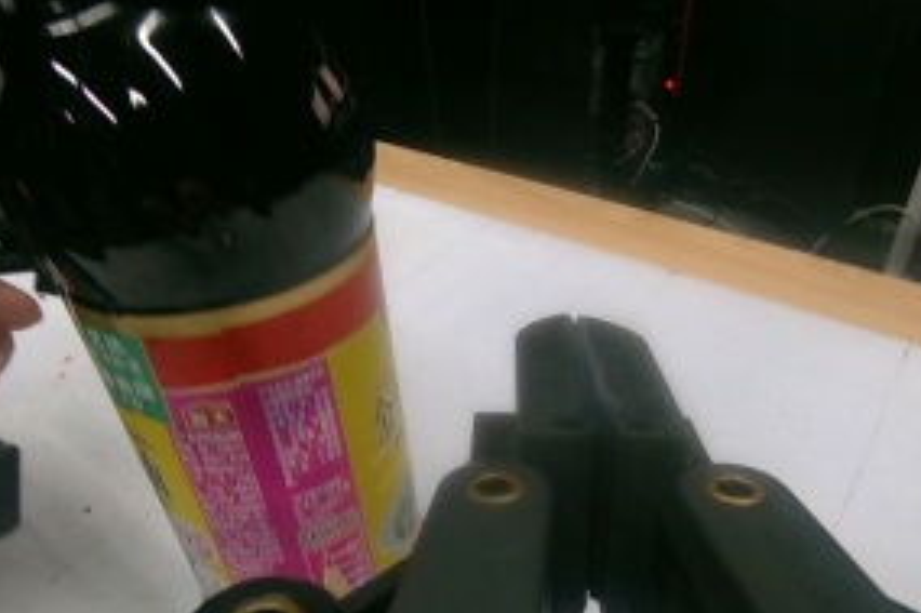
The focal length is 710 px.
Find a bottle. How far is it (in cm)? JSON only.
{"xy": [186, 144], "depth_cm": 10.4}
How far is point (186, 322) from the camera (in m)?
0.12
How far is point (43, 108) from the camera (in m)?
0.10
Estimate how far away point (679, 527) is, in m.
0.07
